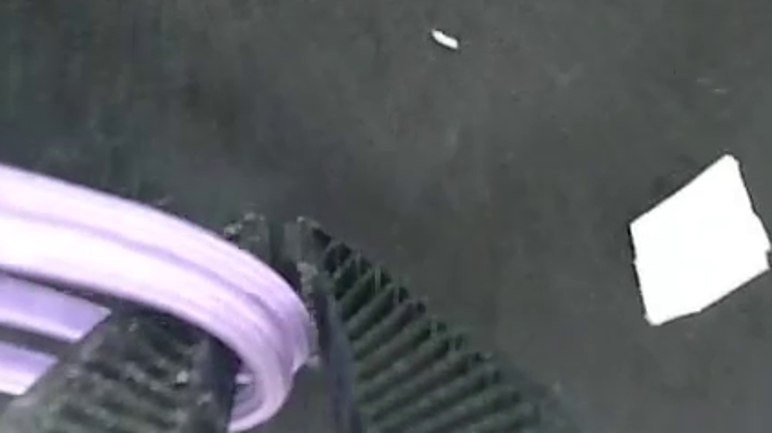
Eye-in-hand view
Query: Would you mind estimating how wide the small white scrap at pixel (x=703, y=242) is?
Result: 2.4 centimetres, roughly.
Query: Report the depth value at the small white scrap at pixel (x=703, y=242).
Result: Estimated at 14.5 centimetres.
